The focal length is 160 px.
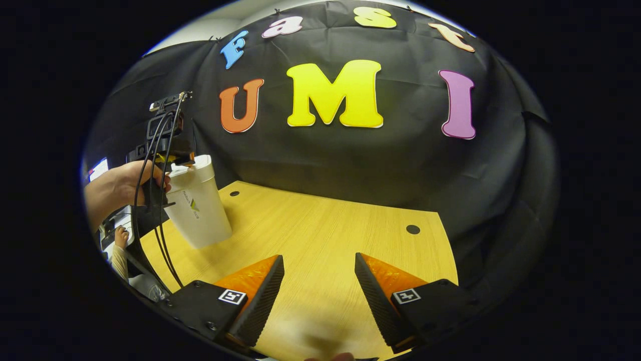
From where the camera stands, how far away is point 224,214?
41.7cm

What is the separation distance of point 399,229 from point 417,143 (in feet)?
1.079

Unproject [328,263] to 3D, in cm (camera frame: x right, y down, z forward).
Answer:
(1.6, 23.2, 37.2)

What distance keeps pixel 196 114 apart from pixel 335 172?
0.799 metres

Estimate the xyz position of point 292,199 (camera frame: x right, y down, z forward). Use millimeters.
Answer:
(-127, 71, 671)

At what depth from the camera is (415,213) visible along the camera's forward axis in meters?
0.554

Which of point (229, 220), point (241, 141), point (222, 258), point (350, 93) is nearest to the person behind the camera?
point (222, 258)

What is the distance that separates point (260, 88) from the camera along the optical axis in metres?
0.515

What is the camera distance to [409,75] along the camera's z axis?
32.4 centimetres

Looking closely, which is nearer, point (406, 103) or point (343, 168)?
point (406, 103)

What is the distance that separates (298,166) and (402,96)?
47.6 centimetres

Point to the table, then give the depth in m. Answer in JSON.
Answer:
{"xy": [320, 240], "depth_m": 0.452}

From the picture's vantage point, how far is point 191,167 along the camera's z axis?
0.996ft

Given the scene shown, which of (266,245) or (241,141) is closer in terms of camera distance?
(266,245)

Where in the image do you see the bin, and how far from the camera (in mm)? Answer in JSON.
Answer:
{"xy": [199, 213], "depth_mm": 343}

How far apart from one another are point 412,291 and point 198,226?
507mm

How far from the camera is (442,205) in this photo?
0.500 metres

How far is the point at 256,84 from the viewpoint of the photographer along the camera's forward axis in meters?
0.511

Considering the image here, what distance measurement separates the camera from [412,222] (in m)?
0.507
